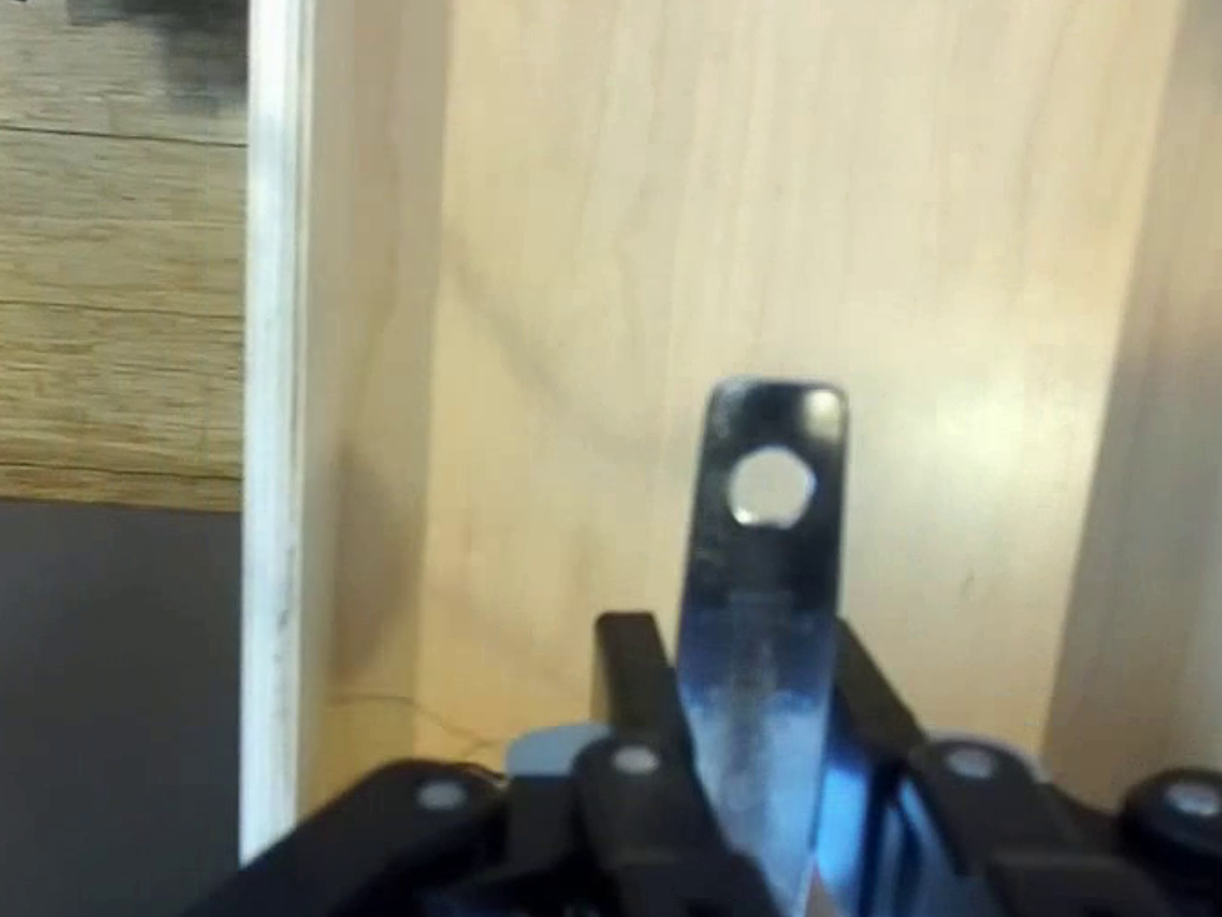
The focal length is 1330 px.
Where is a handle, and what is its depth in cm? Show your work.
Location: (764, 575)
Opposite edges: (679, 651), (837, 660)
Size in pixels = √((837 − 679)² + (660 − 651)²) = 158 px
Real size ≈ 1.8 cm
Depth = focal length × real size / size in pixels = 1330 × 1.8 / 158 = 15.2 cm
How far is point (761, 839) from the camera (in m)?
0.153
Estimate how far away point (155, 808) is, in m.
0.555
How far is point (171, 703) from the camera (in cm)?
67.6
